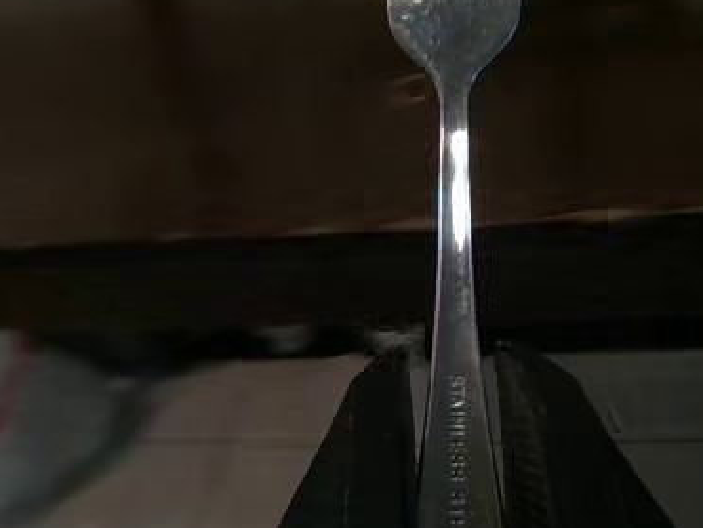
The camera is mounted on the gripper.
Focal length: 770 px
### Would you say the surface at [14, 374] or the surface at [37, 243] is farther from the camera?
The surface at [14, 374].

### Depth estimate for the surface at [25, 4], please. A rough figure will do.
82 centimeters.

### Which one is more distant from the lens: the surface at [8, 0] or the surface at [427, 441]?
The surface at [8, 0].

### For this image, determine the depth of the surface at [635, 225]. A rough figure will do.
30 centimeters.

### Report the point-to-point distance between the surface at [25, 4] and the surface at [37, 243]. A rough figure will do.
57 centimeters.

